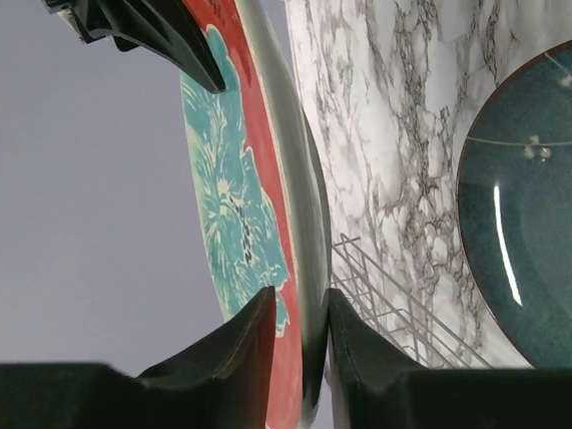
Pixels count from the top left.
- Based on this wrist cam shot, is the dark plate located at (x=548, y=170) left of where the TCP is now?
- nope
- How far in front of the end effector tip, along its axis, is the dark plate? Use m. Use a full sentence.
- Looking down the gripper's axis, the fingertips are behind the dark plate by 0.105 m.
